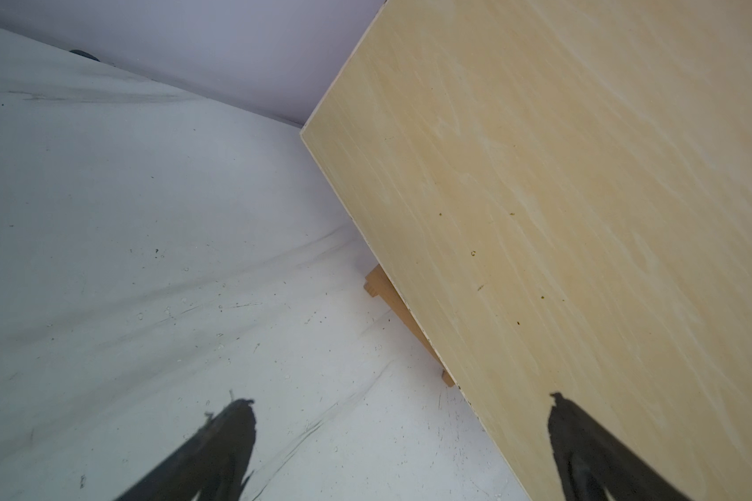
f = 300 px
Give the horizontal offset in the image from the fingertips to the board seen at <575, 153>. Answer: 10 centimetres right
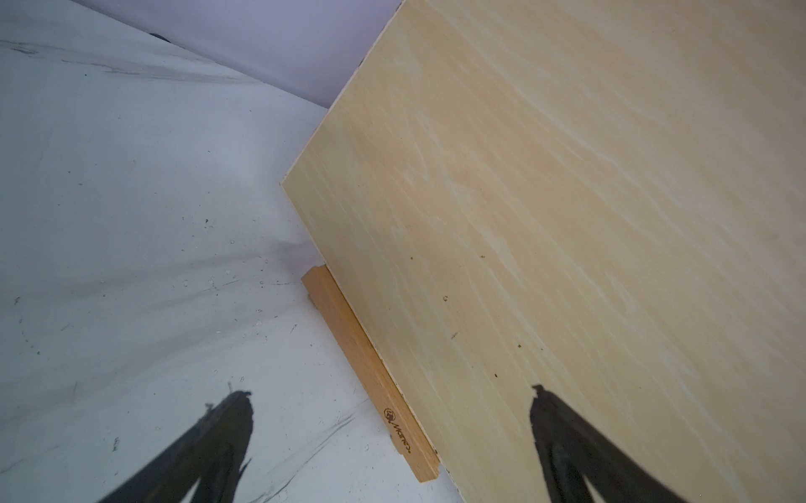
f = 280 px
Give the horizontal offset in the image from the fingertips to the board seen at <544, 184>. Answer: 9 centimetres right
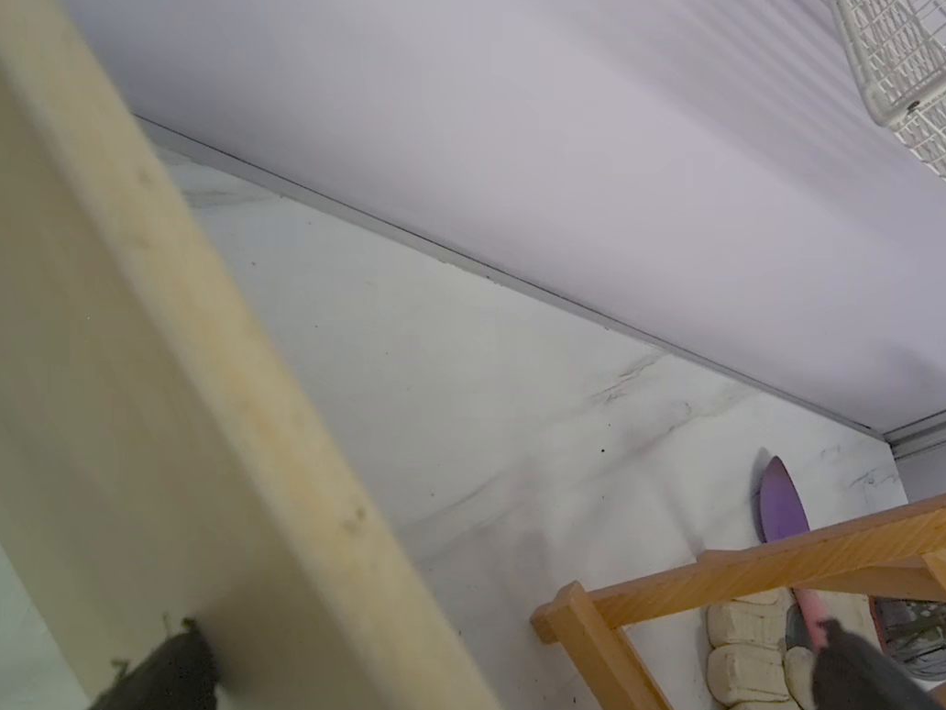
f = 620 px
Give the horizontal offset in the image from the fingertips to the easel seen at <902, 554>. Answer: 19 centimetres right
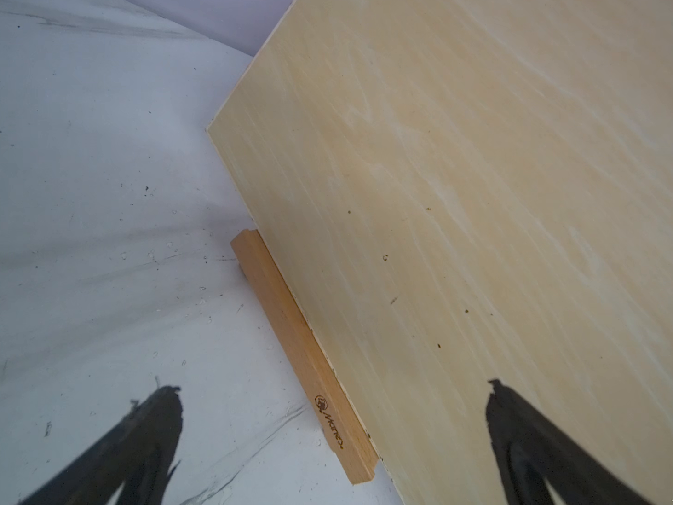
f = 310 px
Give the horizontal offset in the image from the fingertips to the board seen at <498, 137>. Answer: 8 centimetres right
